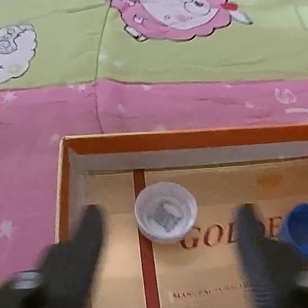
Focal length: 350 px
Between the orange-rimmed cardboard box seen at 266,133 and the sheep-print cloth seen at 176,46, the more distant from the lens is the sheep-print cloth.
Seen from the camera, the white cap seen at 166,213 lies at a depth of 167 millimetres.
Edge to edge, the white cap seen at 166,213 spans 31 millimetres.
